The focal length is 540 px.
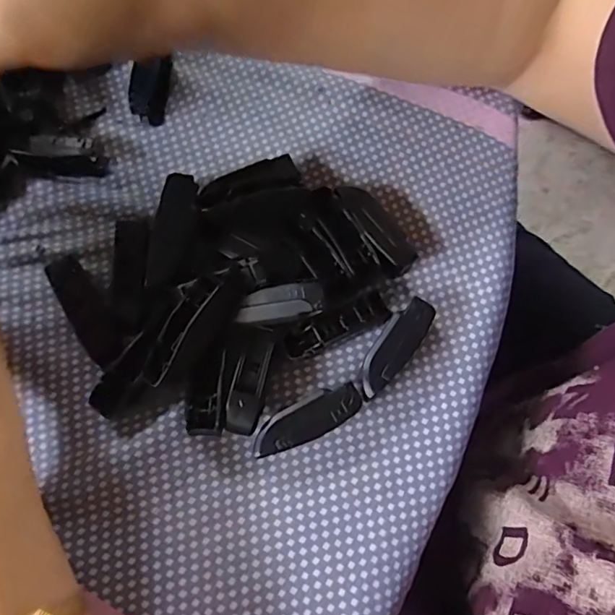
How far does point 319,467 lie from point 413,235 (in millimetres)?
133

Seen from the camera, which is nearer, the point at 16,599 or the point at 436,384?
the point at 16,599

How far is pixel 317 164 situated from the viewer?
30.2 cm

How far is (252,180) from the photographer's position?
27.3 centimetres

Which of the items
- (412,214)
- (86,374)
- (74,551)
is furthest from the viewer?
(412,214)

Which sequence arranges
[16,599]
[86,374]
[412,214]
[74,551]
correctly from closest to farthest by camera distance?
[16,599] < [74,551] < [86,374] < [412,214]

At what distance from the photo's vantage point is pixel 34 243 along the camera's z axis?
0.27 meters

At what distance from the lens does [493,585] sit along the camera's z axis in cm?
26.2

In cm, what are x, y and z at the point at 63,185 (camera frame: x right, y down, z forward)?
(-13.1, -6.5, 28.5)

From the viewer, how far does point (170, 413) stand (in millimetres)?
250

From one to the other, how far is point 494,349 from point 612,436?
64 mm

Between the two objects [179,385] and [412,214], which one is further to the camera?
[412,214]

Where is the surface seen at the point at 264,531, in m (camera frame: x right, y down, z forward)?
(-0.020, 0.102, 0.240)

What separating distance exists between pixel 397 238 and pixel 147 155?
0.478ft

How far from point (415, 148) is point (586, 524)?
0.21 metres

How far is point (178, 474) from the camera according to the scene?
246mm

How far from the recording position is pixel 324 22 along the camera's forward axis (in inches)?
10.00

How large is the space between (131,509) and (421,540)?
0.14 m

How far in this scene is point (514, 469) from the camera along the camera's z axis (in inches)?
12.47

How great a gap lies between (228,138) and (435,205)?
0.12 meters

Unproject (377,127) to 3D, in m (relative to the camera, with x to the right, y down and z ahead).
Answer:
(0.040, -0.103, 0.312)

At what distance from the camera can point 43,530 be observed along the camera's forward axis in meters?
0.20

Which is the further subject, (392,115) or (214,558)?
(392,115)
